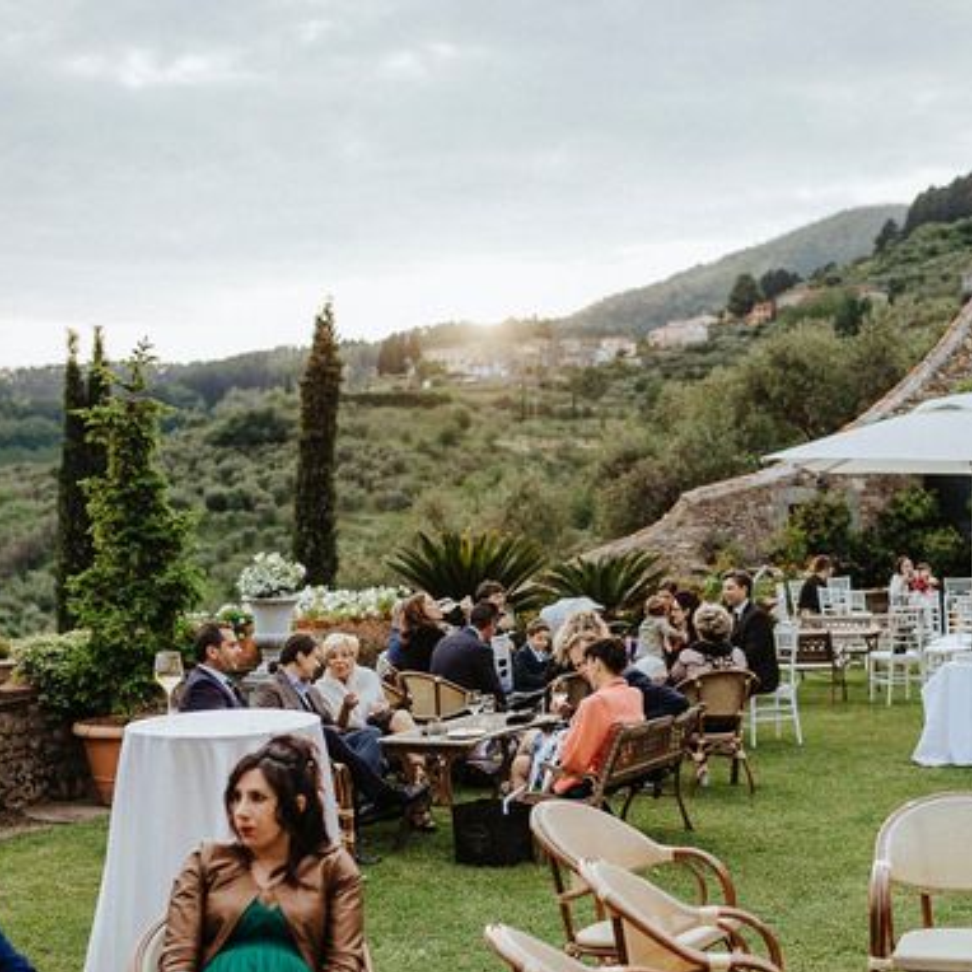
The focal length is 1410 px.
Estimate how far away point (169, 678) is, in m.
6.938
